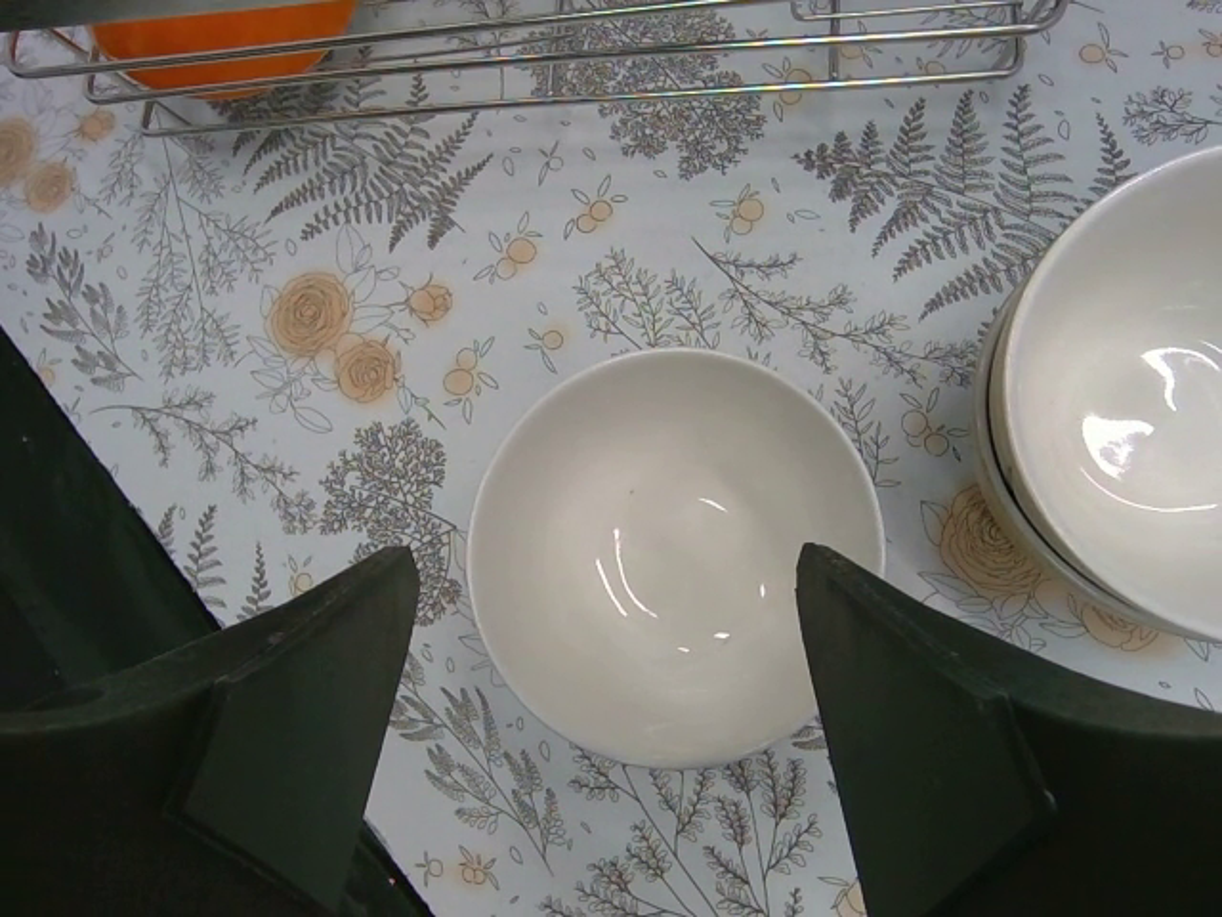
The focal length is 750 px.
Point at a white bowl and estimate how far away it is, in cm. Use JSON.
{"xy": [652, 505], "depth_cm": 27.5}
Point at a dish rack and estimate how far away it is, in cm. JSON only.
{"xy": [575, 48], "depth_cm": 32.8}
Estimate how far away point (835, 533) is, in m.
0.23
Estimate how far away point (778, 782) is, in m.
0.25
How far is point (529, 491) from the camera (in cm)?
23.8
